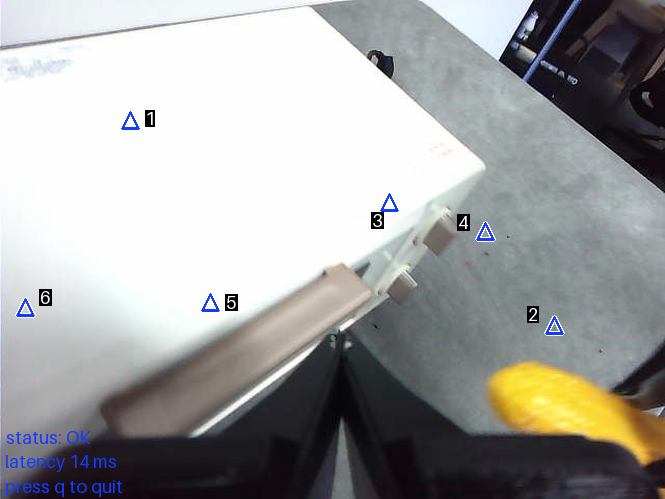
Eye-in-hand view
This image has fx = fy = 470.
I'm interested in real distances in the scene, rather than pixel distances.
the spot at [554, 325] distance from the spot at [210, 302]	0.452 metres.
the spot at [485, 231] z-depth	0.602 metres.
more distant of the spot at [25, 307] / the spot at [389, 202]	The spot at [389, 202].
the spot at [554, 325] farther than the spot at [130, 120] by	0.280 metres.
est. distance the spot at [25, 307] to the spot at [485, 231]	0.520 metres.
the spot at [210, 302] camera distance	0.210 metres.
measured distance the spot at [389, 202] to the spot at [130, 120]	0.152 metres.
